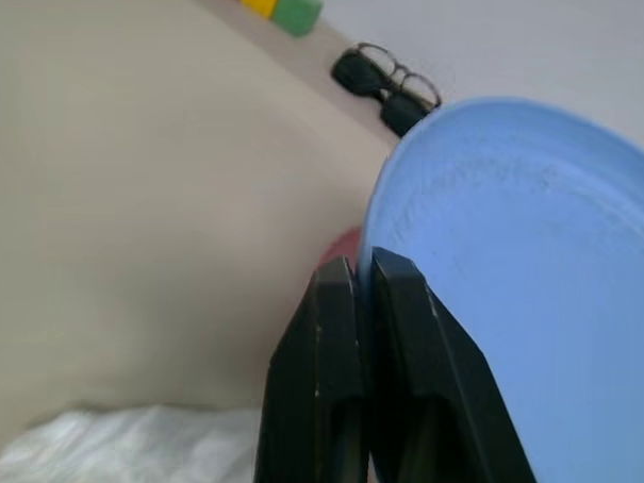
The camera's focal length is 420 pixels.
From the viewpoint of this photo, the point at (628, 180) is 17.8 centimetres away.
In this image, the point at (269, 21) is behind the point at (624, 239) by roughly 36.4 centimetres.
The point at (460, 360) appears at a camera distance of 6.4 centimetres.
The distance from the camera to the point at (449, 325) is 6.9 centimetres.
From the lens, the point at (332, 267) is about 8.6 centimetres away.
